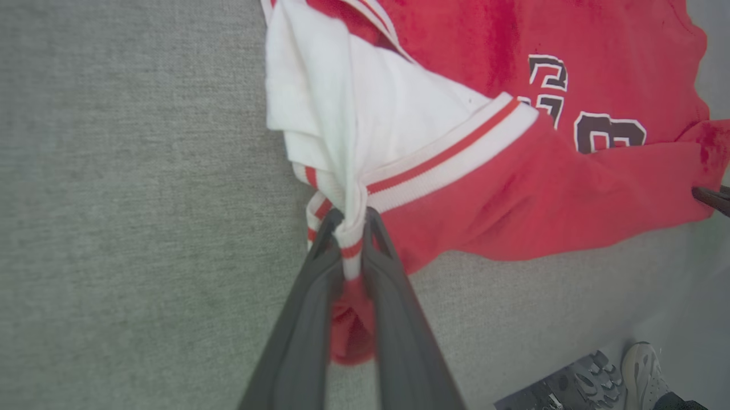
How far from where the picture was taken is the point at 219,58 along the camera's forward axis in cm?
12.1

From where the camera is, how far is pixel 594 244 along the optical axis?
18.9 centimetres

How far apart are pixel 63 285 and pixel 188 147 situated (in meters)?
0.068

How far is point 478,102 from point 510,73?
7.4 cm

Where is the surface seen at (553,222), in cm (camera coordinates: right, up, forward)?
(11.3, -1.6, 16.4)

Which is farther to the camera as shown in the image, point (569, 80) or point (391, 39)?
point (569, 80)

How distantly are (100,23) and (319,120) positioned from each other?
104 mm

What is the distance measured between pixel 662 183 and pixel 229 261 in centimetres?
29.2

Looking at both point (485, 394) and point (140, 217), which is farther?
point (485, 394)

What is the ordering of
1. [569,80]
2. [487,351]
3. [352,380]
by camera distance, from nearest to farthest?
[352,380] → [487,351] → [569,80]

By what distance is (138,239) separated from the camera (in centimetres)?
10.6

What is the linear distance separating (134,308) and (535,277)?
8.34 inches

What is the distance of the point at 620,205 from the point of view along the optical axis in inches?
6.97

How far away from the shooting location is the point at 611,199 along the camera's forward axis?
17.2 cm

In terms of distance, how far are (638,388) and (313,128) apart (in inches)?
43.52

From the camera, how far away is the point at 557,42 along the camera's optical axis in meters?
0.186

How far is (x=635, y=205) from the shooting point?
0.597ft

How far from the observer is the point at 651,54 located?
224mm

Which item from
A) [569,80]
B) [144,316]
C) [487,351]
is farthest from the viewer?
[569,80]

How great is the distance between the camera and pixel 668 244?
23.5cm

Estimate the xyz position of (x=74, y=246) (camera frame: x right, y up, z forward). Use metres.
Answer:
(-0.108, -0.019, 0.099)

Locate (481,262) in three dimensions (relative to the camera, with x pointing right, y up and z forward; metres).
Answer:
(0.069, -0.039, 0.163)

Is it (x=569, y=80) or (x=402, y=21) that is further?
(x=569, y=80)
